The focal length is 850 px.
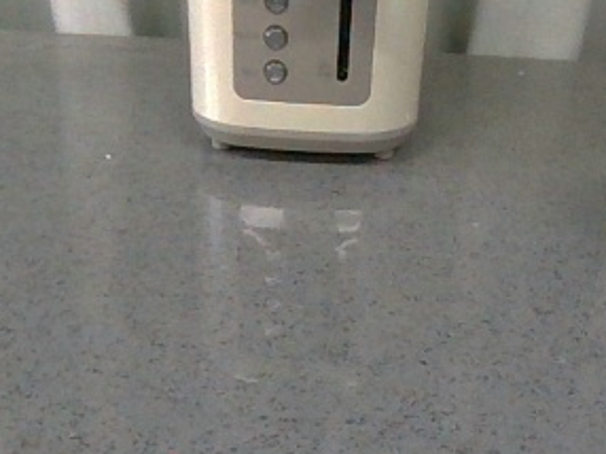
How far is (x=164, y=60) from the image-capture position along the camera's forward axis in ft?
2.539

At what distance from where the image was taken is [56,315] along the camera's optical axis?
15.61 inches

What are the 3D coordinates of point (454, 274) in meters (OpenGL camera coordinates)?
(0.079, -0.025, -0.437)

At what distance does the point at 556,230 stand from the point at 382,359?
0.173 metres

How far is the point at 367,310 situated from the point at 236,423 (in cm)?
10.4

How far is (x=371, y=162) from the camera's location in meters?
0.573

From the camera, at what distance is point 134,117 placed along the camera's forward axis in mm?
643

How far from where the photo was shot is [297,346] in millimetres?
376

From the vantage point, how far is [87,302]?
40.7 cm

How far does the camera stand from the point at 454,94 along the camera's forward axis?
71.6 cm

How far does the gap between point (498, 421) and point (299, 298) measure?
0.124 metres

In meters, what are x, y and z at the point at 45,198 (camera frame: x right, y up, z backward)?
(-0.153, 0.016, -0.513)

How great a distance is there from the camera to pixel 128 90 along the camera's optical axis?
0.700 m

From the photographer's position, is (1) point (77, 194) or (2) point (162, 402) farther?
(1) point (77, 194)

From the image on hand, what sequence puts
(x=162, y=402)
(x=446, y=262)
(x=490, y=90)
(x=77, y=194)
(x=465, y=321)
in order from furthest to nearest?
(x=490, y=90)
(x=77, y=194)
(x=446, y=262)
(x=465, y=321)
(x=162, y=402)

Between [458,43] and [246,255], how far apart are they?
0.449 metres

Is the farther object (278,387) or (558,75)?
(558,75)

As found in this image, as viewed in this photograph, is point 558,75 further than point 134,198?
Yes

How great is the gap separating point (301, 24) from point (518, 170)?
0.176 metres

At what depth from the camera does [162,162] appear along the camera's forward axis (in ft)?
1.851

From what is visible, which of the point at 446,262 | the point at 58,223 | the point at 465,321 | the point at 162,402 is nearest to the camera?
the point at 162,402

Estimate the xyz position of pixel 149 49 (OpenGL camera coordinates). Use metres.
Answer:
(-0.140, 0.160, -0.800)

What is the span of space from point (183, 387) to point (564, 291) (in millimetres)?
200
